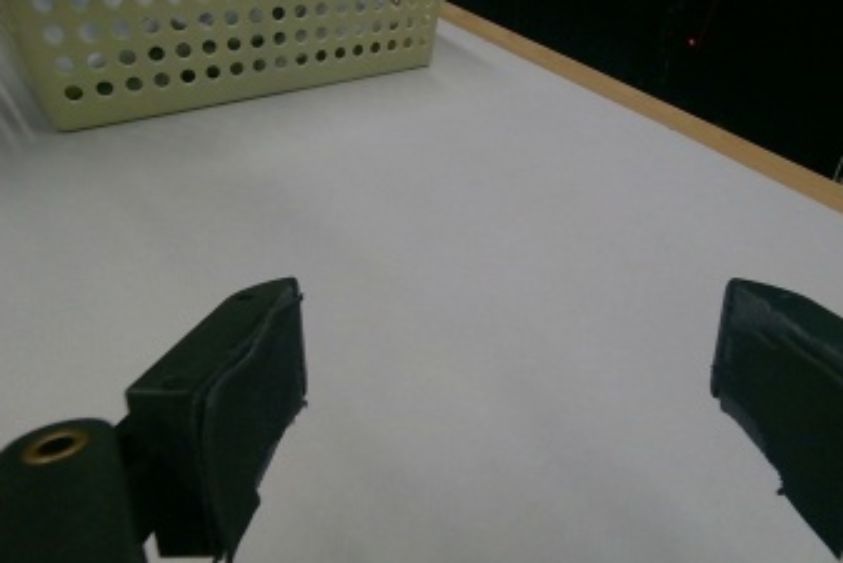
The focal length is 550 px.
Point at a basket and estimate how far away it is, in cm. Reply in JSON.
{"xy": [221, 43], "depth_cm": 32.6}
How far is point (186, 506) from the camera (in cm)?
6.5
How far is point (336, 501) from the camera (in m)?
0.169
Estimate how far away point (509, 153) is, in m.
0.354
